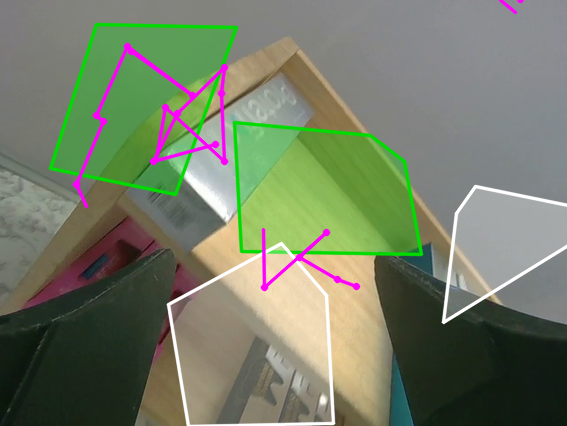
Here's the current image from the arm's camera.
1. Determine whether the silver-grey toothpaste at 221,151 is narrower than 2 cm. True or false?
False.
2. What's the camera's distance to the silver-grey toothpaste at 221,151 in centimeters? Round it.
18 cm.
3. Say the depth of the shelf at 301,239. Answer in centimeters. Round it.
26 cm.
